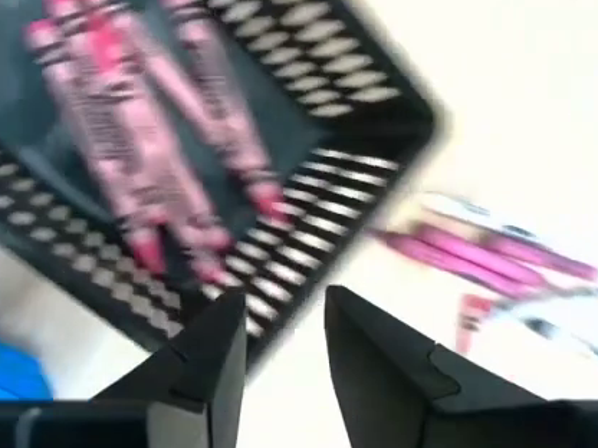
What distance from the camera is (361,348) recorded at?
8.4 centimetres

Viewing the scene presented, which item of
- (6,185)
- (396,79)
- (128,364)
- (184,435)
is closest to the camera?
(184,435)

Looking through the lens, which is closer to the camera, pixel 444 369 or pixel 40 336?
pixel 444 369

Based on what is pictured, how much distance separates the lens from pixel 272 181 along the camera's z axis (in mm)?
172

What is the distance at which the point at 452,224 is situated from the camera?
22.6 centimetres

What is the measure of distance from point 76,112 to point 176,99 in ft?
0.111

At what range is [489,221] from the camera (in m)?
0.230

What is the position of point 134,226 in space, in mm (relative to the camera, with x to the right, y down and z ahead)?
(-58, 1, 157)

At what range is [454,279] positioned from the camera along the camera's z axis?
234 millimetres

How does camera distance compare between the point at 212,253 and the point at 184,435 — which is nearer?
the point at 184,435

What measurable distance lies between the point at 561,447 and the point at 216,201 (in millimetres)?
147

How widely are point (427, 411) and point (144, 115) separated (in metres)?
0.131

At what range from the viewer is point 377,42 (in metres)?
0.138

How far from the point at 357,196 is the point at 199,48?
0.075 metres

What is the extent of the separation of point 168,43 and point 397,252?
128 mm

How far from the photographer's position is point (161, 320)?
13.7 centimetres

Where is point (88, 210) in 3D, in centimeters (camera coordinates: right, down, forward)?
(-7.4, -0.5, 15.5)

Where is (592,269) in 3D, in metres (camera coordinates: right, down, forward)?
(0.158, 0.025, 0.271)

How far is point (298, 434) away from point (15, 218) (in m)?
0.153

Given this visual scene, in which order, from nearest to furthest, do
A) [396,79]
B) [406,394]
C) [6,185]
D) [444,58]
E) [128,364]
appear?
[406,394], [6,185], [396,79], [128,364], [444,58]

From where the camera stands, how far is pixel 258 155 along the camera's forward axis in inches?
6.66

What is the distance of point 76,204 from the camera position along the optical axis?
0.502ft

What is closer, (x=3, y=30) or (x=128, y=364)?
(x=3, y=30)
